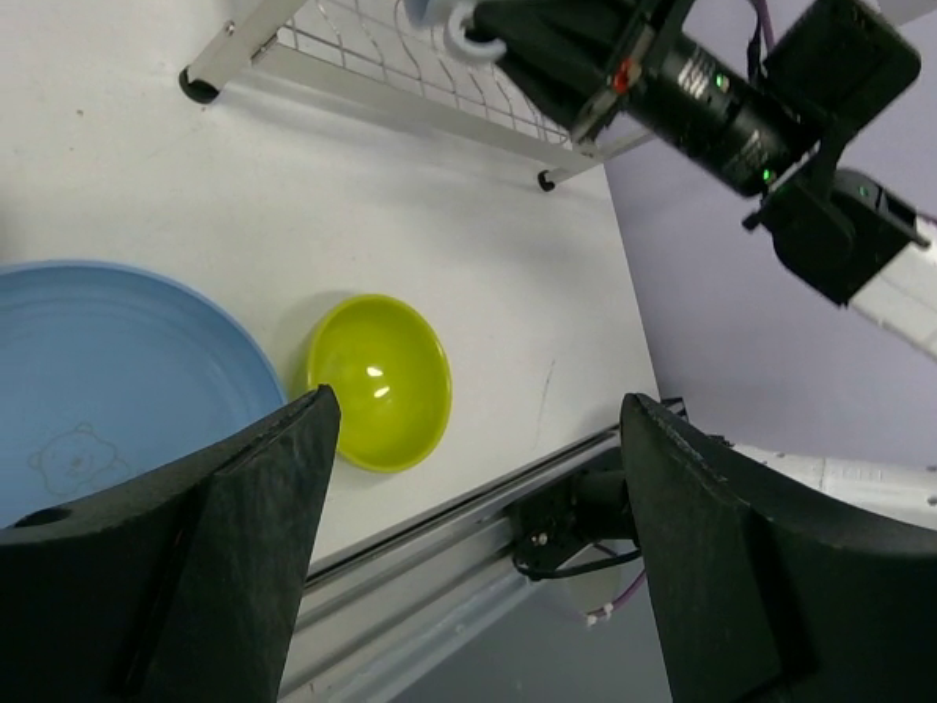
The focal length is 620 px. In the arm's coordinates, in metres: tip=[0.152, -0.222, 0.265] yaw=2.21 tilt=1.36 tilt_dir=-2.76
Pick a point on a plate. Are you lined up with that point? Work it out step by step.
Plate: at (128, 373)
Going straight down, the gripper lands at: (94, 474)
Error right in the picture ≈ 0.004 m
Error up in the picture ≈ 0.053 m
Picture right, in the arm's axes = (cos(yaw), sin(yaw)) = (cos(2.21), sin(2.21)) = (-0.597, 0.803)
Picture up, in the arm's axes = (-sin(yaw), cos(yaw)) = (-0.803, -0.597)
Move = error right × picture right + error up × picture up = 0.004 × (-0.597, 0.803) + 0.053 × (-0.803, -0.597) = (-0.045, -0.028) m
Target = tip + move = (0.152, -0.222) + (-0.045, -0.028) = (0.107, -0.250) m
Distance to move = √((-0.045)² + (-0.028)²) = 0.053 m
Lined up (within 0.02 m)? 0.053 ≥ 0.02, so no
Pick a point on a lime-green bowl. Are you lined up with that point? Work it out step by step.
Lime-green bowl: at (374, 349)
Going straight down, the gripper lands at: (94, 474)
Error right in the picture ≈ 0.146 m
Error up in the picture ≈ 0.099 m
Picture right, in the arm's axes = (cos(yaw), sin(yaw)) = (cos(2.21), sin(2.21)) = (-0.597, 0.803)
Picture up, in the arm's axes = (-sin(yaw), cos(yaw)) = (-0.803, -0.597)
Move = error right × picture right + error up × picture up = 0.146 × (-0.597, 0.803) + 0.099 × (-0.803, -0.597) = (-0.167, 0.058) m
Target = tip + move = (0.152, -0.222) + (-0.167, 0.058) = (-0.015, -0.164) m
Distance to move = √((-0.167)² + 0.058²) = 0.177 m
Lined up (within 0.02 m)? 0.177 ≥ 0.02, so no
